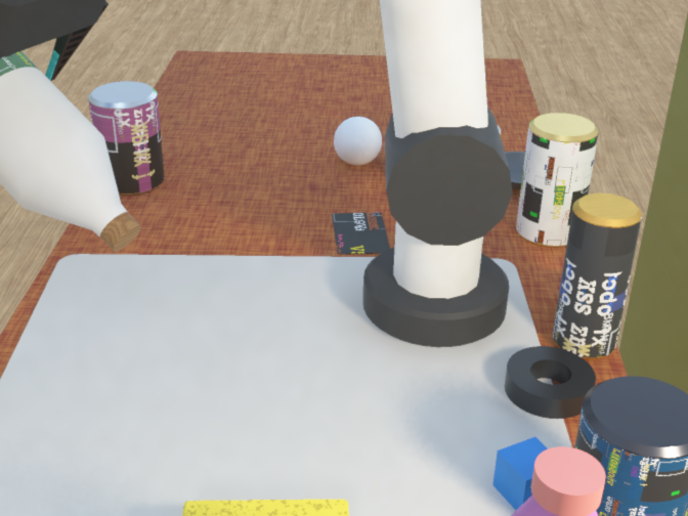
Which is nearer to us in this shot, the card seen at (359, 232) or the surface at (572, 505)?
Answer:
the surface at (572, 505)
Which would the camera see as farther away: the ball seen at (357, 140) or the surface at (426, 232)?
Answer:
the ball seen at (357, 140)
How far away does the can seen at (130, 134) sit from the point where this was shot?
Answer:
101.1 cm
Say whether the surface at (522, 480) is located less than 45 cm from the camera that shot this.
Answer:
nope
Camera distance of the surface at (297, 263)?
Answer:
92.9 cm
